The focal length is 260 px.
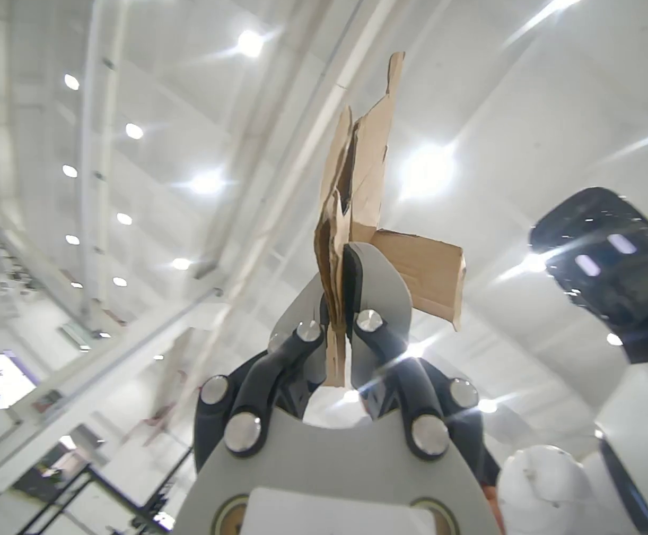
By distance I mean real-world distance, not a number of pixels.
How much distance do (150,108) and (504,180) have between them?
5.022 meters

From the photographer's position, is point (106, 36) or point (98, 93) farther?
point (98, 93)

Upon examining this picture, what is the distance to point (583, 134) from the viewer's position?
2.366 metres

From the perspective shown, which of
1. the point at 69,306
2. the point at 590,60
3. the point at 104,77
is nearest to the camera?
the point at 590,60

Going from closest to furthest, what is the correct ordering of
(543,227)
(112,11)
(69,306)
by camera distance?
1. (543,227)
2. (112,11)
3. (69,306)

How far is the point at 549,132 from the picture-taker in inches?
97.09

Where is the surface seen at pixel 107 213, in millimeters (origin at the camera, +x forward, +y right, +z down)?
(4792, -4183, -1049)

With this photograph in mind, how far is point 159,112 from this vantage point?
12.184 ft

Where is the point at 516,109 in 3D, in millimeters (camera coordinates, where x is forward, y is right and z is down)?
(2489, 2034, -1662)

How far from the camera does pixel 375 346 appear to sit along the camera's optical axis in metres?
0.079

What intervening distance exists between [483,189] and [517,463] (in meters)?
3.268

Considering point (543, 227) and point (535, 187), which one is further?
point (535, 187)

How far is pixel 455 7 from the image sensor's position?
2306mm

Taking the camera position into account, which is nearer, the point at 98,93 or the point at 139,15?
the point at 139,15

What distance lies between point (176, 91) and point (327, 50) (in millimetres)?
2275

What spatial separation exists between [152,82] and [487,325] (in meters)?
5.997

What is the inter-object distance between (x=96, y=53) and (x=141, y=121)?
3.275 ft

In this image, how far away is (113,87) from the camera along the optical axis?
356.9 centimetres

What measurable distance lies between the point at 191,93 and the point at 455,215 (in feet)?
13.060

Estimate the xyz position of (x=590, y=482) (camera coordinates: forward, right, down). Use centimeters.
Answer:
(27.8, 33.3, 27.0)

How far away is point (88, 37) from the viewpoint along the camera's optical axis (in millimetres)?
3002

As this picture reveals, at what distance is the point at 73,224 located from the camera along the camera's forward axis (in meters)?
4.701

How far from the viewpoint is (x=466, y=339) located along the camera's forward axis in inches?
146.33
